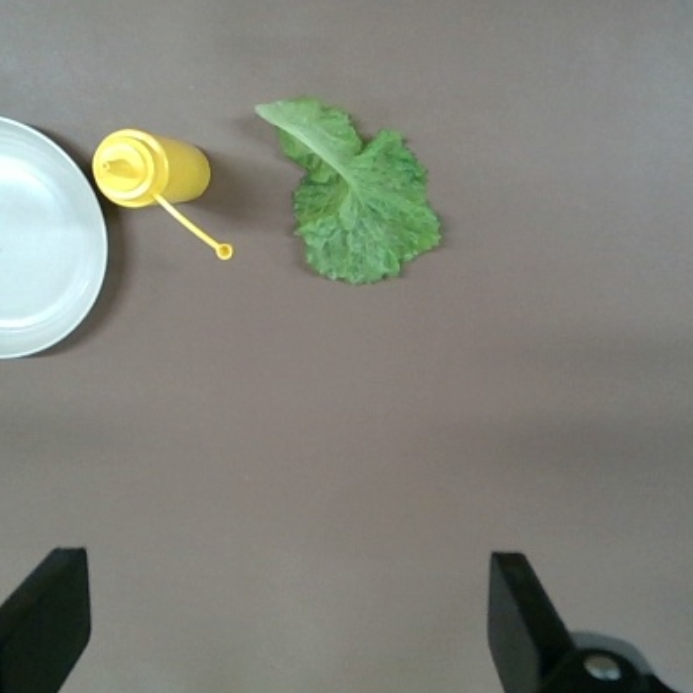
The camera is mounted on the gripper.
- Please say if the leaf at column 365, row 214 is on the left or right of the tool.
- right
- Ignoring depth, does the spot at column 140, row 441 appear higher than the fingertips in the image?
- yes
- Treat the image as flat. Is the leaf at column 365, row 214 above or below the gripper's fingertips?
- above
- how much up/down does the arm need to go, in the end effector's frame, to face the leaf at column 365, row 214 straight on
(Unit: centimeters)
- 9.8 cm up
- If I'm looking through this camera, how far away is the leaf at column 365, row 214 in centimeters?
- roughly 54.5 cm
